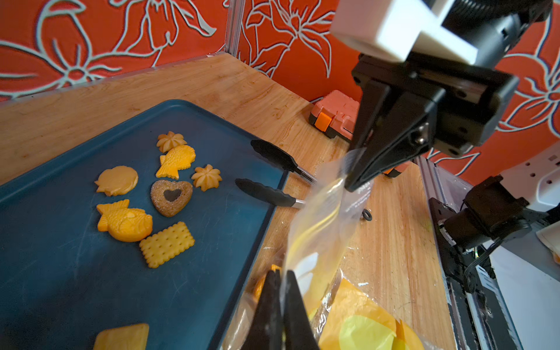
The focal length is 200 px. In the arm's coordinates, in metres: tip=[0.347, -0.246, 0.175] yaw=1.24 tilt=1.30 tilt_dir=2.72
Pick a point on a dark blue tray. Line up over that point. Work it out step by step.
Dark blue tray: at (60, 273)
Going straight down, the gripper lands at: (236, 337)
Gap right in the image: about -0.170 m
Gap up in the image: about 0.037 m
Image right, in the arm's axes = (cos(yaw), sin(yaw)) = (cos(1.24), sin(1.24)) = (0.325, 0.946)
Image up, in the arm's axes = (-sin(yaw), cos(yaw)) = (-0.946, 0.325)
Move = gap right * image right + gap up * image up = -0.170 * (0.325, 0.946) + 0.037 * (-0.946, 0.325) = (-0.090, -0.149) m
New position = tip + move = (0.347, -0.246) + (-0.090, -0.149) = (0.257, -0.395) m
Length of the move = sqrt((-0.090)^2 + (-0.149)^2) = 0.174 m
Lined up to begin with (within 0.02 m)? 0.174 >= 0.02, so no
